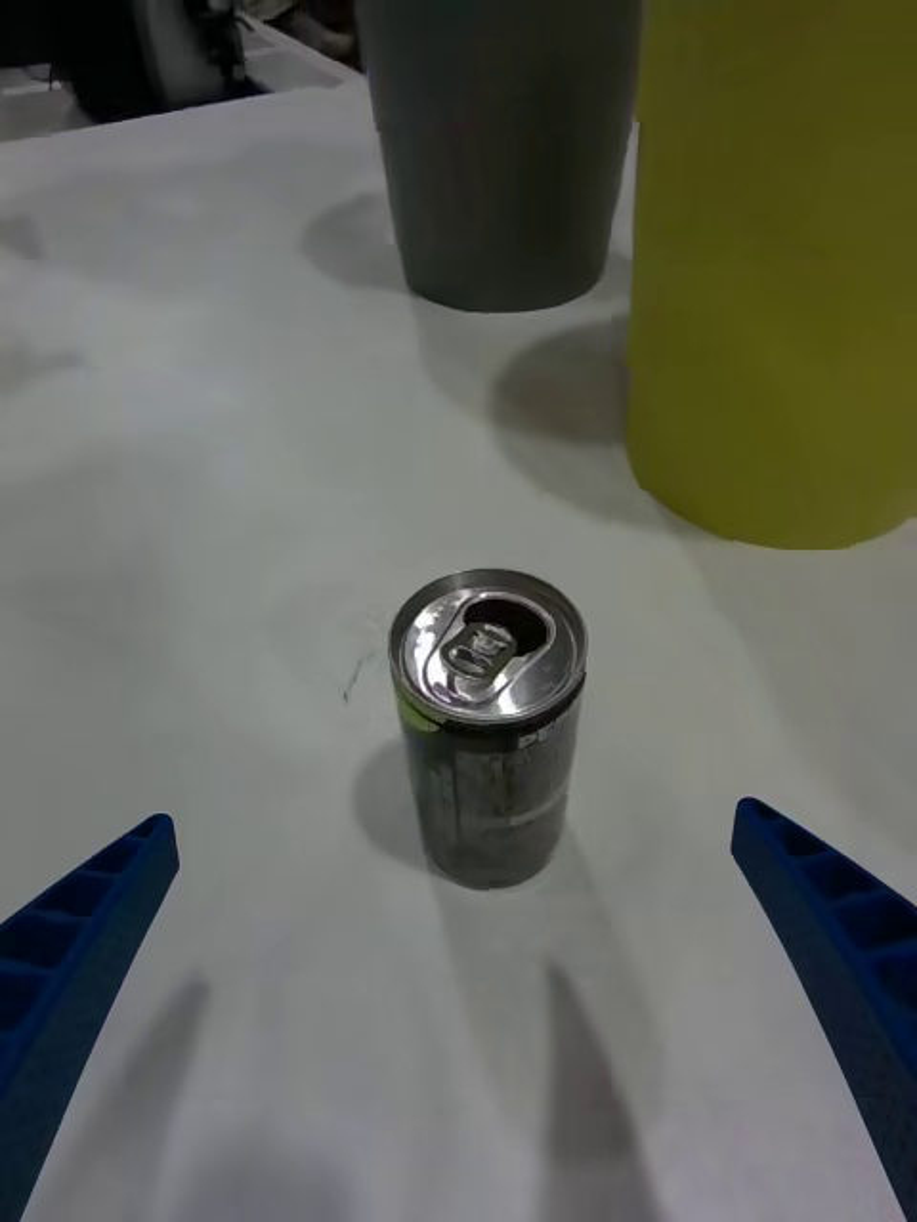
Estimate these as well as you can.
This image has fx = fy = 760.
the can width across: 5 centimetres
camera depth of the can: 19 centimetres
